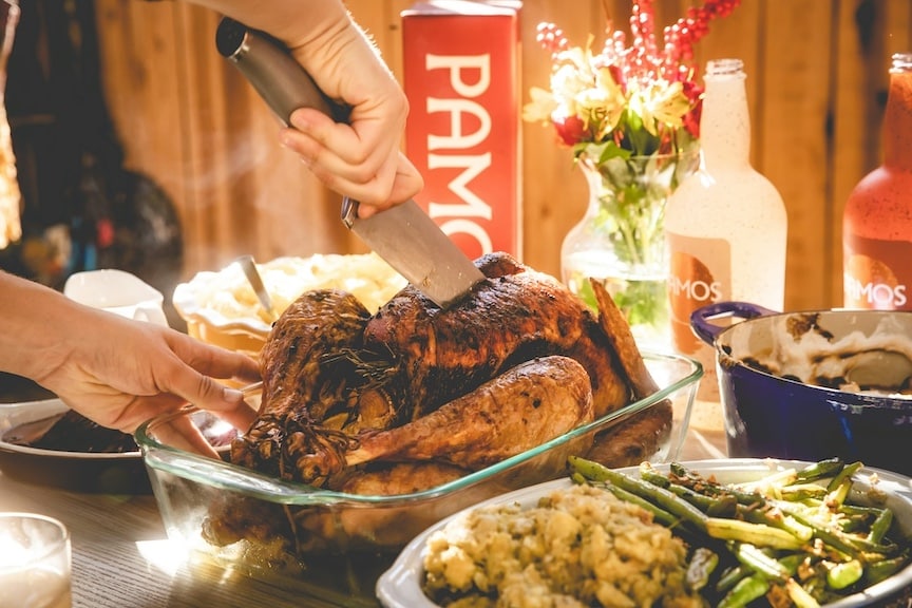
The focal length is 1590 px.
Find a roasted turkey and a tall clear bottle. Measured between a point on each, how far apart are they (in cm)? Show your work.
Roasted turkey: pixel (439, 390), depth ≈ 115.2 cm
Tall clear bottle: pixel (722, 221), depth ≈ 136.0 cm
Gap in the image plane ≈ 27.4 cm
Depth gap = 136.0 - 115.2 = 20.8 cm
Straight-line distance = √(gap in the image plane² + depth gap²) = √(27.4² + 20.8²) = 34.4 cm
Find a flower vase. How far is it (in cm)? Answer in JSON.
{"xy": [628, 239], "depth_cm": 148.6}
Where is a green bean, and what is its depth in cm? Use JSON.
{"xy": [642, 490], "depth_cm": 101.3}
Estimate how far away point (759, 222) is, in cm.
136.2
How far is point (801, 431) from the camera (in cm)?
109.1
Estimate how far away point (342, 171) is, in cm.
116.2
